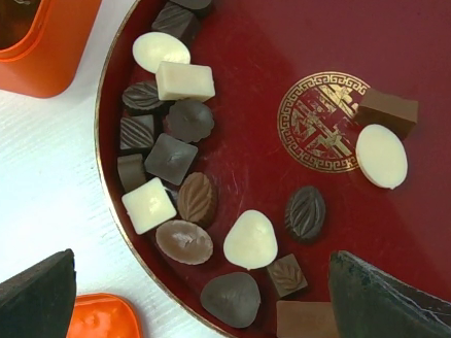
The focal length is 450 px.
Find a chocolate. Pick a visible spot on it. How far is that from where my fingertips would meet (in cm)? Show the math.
Where the fingertips would meet: at (199, 259), depth ≈ 15.0 cm
Chocolate: at (230, 295), depth ≈ 25.7 cm
Ahead = object depth − fingertip depth = 25.7 − 15.0 = 10.7 cm
Right of the fingertips ≈ 1.6 cm
Down from the fingertips ≈ 3.3 cm
Straight-line distance = √(ahead² + right² + down²) = √(10.7² + 1.6² + 3.3²) = 11.3 cm
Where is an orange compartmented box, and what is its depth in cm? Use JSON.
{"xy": [26, 64], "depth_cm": 27.6}
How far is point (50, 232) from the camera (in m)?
0.30
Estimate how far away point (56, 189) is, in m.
0.30
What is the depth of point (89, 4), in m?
0.31
